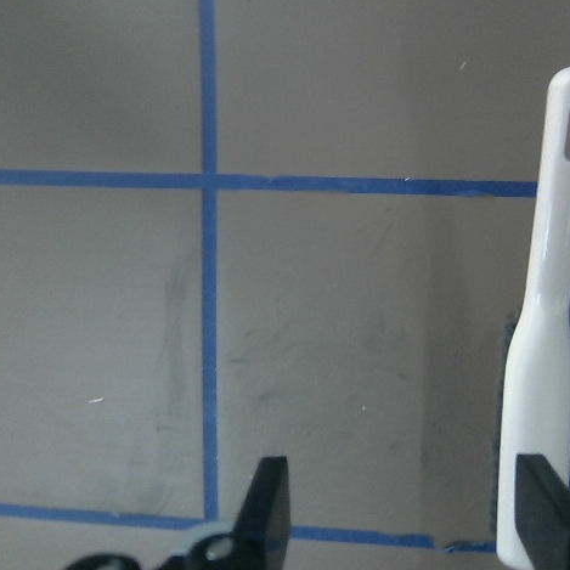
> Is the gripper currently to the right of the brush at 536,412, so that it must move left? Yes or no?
No.
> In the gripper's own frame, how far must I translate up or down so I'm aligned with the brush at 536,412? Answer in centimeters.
3.0 down
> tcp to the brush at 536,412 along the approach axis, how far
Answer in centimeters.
14.6
